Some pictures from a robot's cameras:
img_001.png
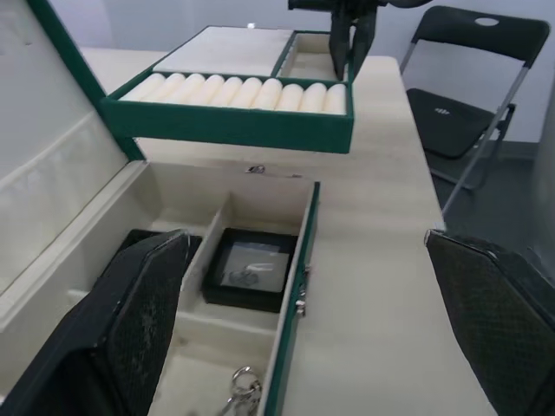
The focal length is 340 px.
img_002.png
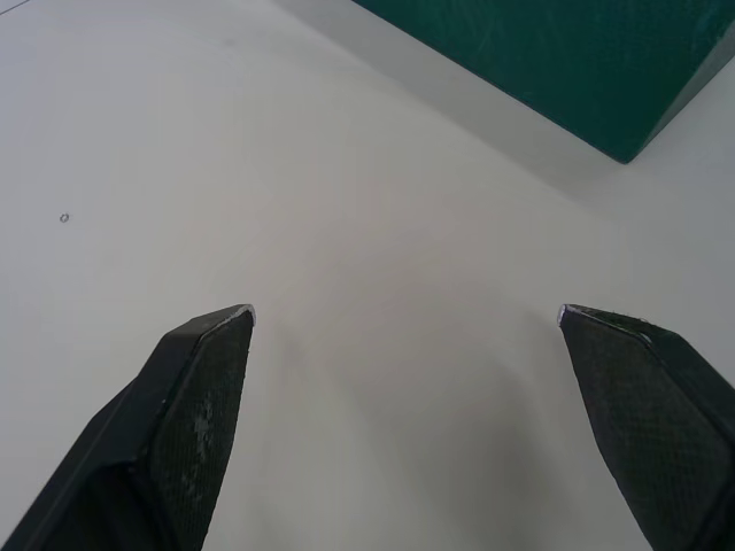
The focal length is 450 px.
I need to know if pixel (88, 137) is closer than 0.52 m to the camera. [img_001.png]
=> yes
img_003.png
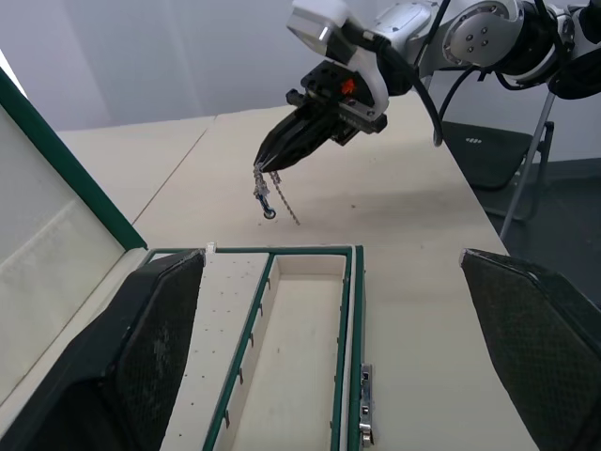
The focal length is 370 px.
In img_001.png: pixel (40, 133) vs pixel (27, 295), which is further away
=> pixel (40, 133)
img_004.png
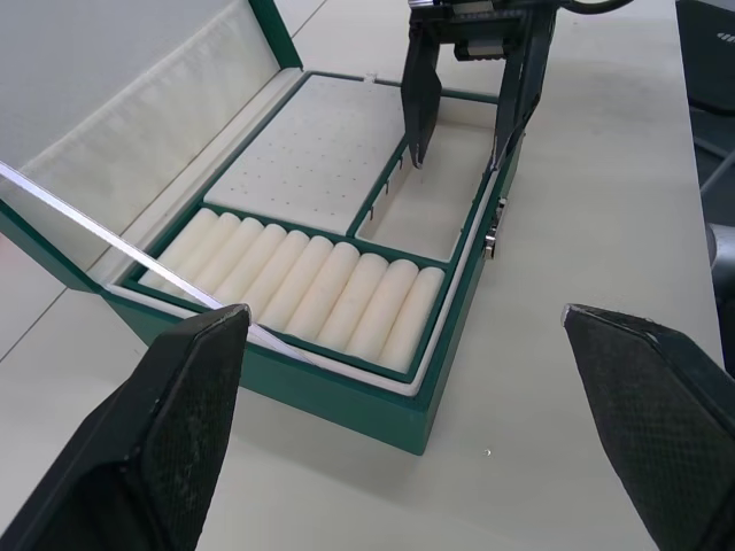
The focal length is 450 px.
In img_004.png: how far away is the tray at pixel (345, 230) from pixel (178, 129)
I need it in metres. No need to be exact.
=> 0.13 m
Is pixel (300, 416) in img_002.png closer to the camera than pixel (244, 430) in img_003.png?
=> yes
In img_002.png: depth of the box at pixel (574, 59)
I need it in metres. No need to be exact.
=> 0.14 m
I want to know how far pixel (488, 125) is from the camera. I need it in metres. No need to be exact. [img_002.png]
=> 0.16 m
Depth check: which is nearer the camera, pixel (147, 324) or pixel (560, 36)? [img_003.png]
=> pixel (147, 324)
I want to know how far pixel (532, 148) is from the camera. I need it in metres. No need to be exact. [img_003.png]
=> 1.09 m
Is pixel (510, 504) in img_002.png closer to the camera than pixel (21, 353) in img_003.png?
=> yes
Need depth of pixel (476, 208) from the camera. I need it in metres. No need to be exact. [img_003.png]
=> 0.37 m
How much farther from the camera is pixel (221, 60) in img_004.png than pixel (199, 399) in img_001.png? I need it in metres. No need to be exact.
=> 0.09 m
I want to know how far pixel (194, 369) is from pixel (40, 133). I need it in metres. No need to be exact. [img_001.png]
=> 0.21 m
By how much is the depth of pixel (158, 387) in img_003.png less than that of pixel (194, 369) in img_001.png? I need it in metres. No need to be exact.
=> 0.16 m
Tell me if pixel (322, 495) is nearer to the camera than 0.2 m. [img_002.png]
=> yes
